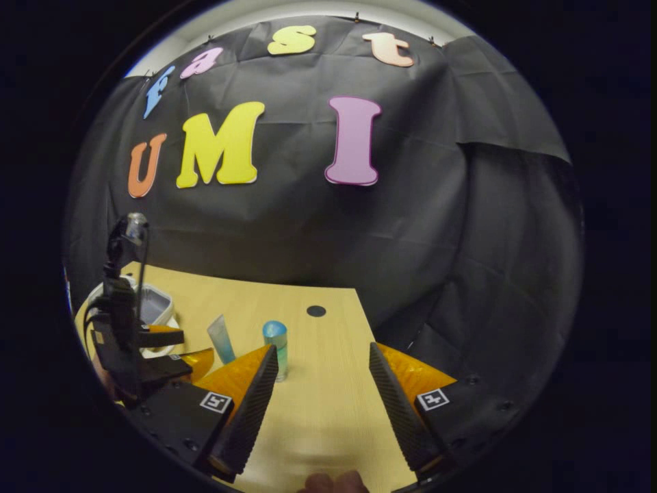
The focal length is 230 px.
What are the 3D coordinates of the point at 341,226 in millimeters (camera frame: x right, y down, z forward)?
(46, -76, 760)

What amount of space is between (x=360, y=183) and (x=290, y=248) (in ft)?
1.137

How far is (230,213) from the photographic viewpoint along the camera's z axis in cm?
72.7

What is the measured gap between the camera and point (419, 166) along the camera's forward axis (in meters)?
0.714

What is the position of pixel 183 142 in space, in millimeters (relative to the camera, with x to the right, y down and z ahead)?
(-536, -469, 640)

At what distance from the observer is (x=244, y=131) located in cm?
64.9

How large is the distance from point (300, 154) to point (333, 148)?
0.360 ft

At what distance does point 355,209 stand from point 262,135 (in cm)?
43.1

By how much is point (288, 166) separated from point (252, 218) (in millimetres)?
229

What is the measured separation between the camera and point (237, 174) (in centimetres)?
69.3

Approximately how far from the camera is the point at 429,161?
0.713 m

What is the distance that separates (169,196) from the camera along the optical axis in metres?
0.695

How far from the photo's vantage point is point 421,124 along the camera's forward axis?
26.44 inches

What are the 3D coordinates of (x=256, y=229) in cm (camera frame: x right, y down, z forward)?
(-24.7, -7.0, 74.9)

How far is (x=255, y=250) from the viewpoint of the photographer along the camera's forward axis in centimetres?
77.1

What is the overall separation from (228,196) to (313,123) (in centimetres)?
40.4

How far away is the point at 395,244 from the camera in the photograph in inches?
31.11

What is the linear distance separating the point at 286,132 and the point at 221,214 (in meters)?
0.392
